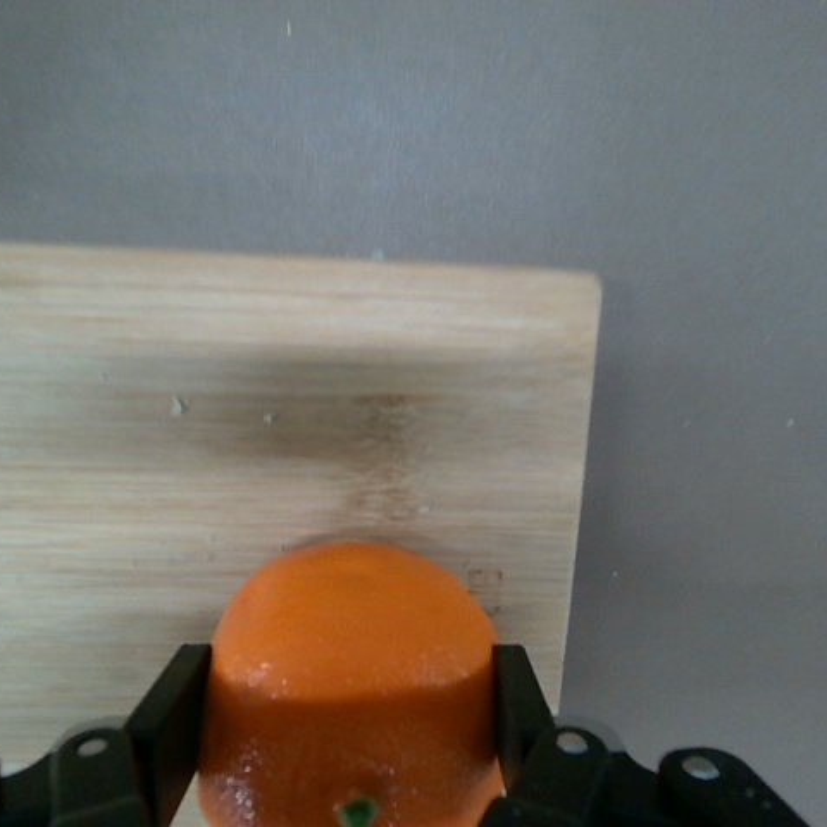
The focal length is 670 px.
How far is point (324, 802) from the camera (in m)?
0.12
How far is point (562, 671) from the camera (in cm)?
20.3
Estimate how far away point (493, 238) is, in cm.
18.6
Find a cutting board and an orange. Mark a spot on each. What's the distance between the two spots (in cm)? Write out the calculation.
Cutting board: pixel (87, 435), depth ≈ 17.4 cm
Orange: pixel (350, 702), depth ≈ 12.7 cm
Difference in the image plane ≈ 8.8 cm
Depth difference = 17.4 - 12.7 = 4.7 cm
Total distance = √(difference in the image plane² + depth difference²) = √(8.8² + 4.7²) = 10.0 cm
